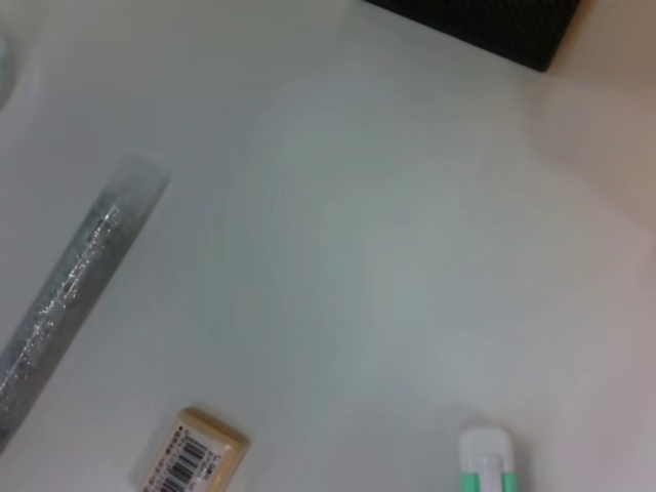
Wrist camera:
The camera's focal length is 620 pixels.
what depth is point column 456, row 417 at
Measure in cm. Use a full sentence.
The estimated depth of point column 456, row 417 from the camera is 18.9cm.

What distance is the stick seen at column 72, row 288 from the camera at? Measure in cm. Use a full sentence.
The camera sees the stick seen at column 72, row 288 at a depth of 20.2cm.

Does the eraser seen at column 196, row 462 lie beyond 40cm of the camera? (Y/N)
N

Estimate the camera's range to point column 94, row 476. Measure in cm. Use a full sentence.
Point column 94, row 476 lies at roughly 19.9cm from the camera.

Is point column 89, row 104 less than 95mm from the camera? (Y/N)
N

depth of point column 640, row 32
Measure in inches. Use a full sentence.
From the viewpoint of this photo, point column 640, row 32 is 8.0in away.

